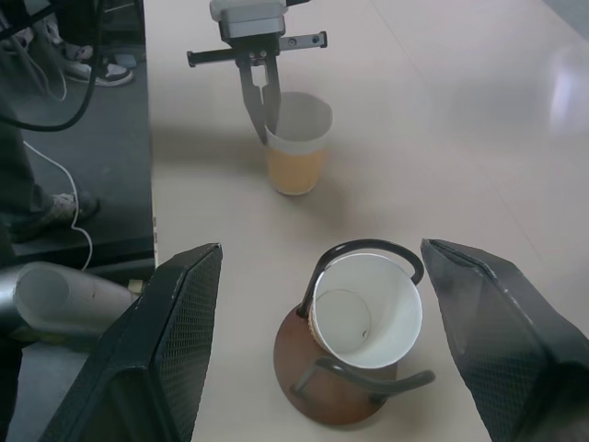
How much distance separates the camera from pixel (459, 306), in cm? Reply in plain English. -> The depth at pixel (459, 306) is 8.2 centimeters.
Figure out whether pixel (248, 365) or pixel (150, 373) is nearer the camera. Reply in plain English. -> Weighing pixel (150, 373) against pixel (248, 365) for camera distance, the nearer is pixel (150, 373).
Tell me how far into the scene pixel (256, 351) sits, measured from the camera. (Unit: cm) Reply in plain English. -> Pixel (256, 351) sits 30.0 centimeters from the camera.
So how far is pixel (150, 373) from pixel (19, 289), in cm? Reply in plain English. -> The distance from pixel (150, 373) to pixel (19, 289) is 33.9 centimeters.
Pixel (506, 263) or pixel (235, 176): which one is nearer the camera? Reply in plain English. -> In the comparison between pixel (506, 263) and pixel (235, 176), the closer to the camera is pixel (506, 263).
